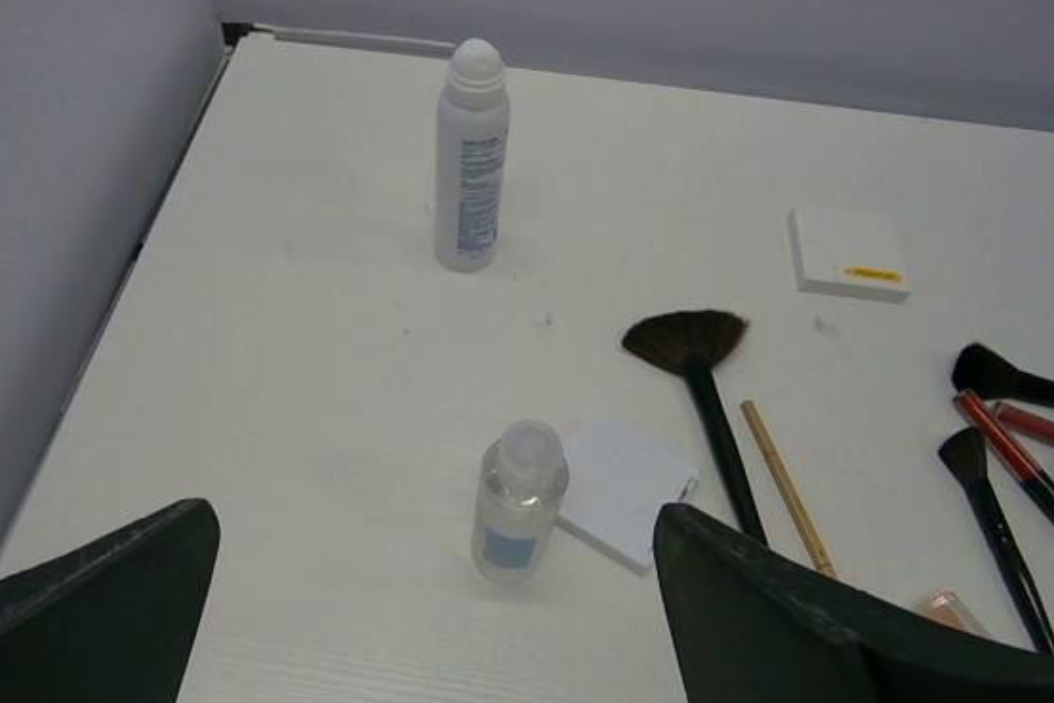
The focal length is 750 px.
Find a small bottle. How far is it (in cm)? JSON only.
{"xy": [519, 505], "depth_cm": 33.1}
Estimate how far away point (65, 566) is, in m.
0.10
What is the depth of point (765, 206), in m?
0.57
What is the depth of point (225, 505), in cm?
42.0
